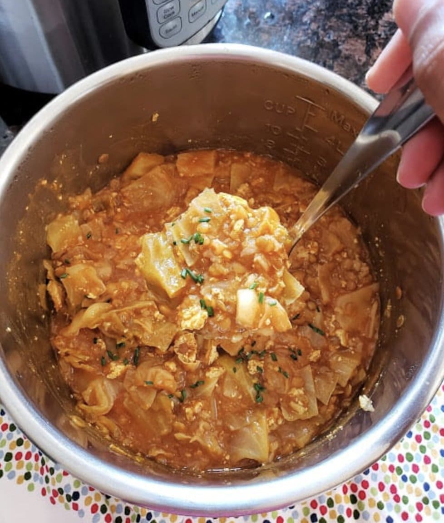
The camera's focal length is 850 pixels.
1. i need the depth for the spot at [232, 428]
43.8 cm
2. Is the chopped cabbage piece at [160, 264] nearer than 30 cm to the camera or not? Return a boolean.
false
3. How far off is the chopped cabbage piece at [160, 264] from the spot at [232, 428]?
9.3 cm
